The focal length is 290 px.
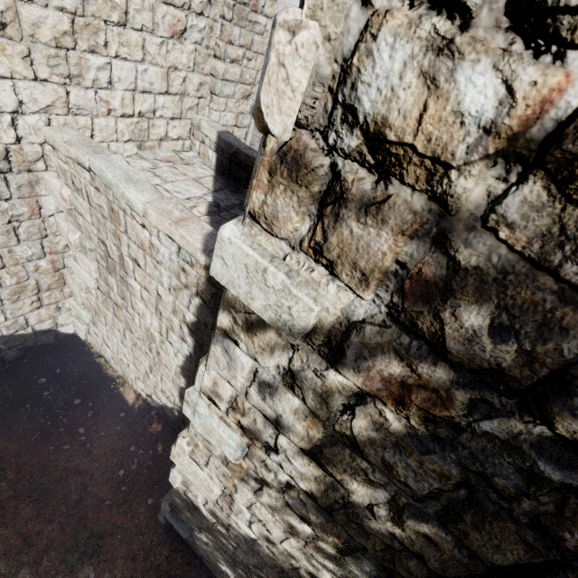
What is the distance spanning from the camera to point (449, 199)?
33.4 inches

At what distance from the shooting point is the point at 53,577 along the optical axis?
4984 millimetres

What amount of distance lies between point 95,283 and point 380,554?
254 inches

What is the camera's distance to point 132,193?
3.98 m

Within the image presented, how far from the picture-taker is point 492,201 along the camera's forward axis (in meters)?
0.80

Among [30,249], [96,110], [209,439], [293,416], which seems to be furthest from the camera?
[30,249]

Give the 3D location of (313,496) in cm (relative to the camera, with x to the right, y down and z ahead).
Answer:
(18, 147, 204)

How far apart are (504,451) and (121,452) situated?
779 centimetres

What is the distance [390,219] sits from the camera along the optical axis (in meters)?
0.96

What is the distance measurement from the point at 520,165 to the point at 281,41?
79 centimetres

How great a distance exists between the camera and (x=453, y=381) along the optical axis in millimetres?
1084

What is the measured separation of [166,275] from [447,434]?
413 cm

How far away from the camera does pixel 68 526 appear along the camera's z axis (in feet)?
17.9

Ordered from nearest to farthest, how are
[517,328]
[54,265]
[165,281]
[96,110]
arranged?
[517,328] < [165,281] < [96,110] < [54,265]

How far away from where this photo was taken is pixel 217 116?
7.09 meters

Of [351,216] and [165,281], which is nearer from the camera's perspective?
[351,216]

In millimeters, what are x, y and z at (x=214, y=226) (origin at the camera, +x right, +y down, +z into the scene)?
(-1378, -1161, 5344)

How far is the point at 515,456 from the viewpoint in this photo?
3.52 feet

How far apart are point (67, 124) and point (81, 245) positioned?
2107 mm

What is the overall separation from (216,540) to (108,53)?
26.1ft

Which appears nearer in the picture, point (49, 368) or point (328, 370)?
point (328, 370)

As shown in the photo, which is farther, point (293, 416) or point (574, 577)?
point (293, 416)

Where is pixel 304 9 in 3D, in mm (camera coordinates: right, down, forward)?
(47, -823, 851)
